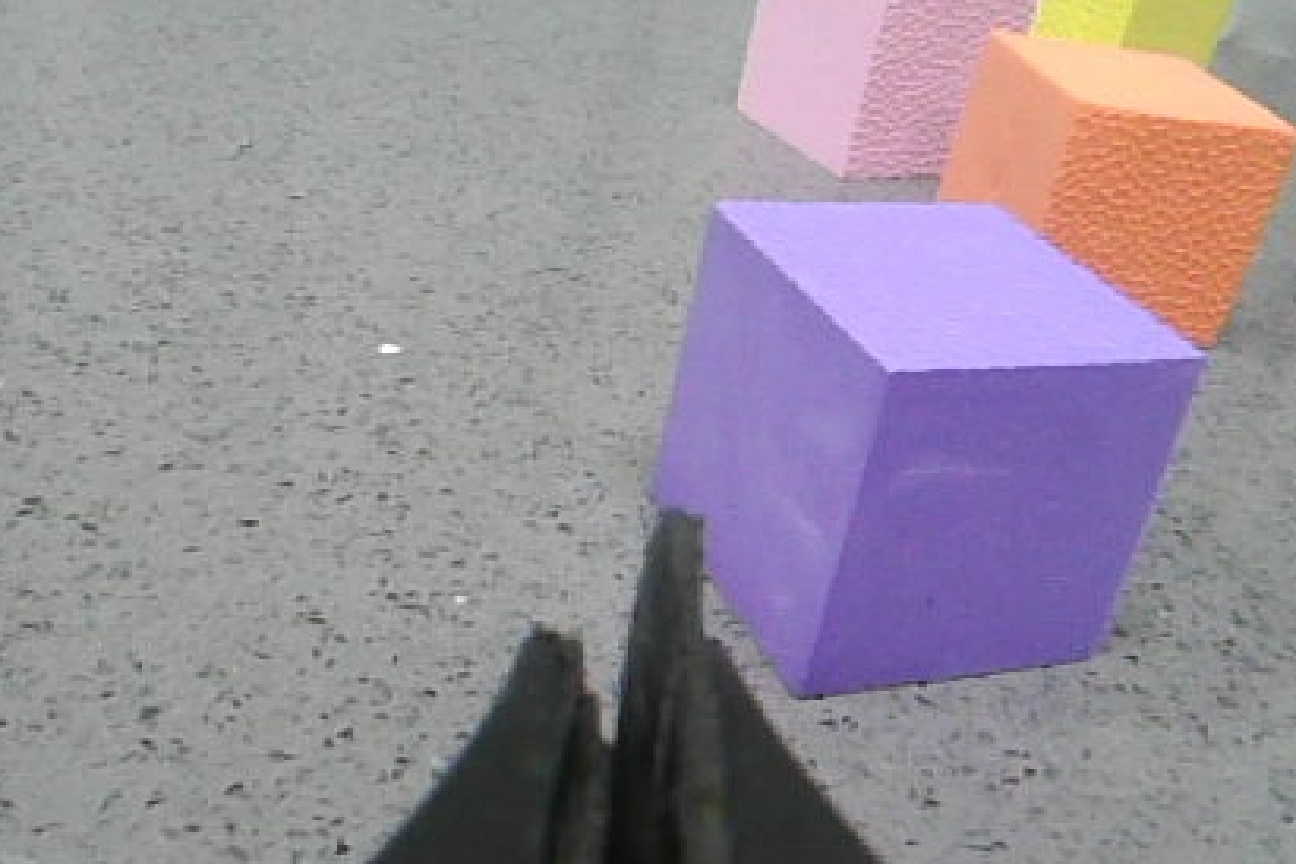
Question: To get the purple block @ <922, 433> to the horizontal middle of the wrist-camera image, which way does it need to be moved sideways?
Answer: Left

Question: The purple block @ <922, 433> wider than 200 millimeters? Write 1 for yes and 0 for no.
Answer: 0

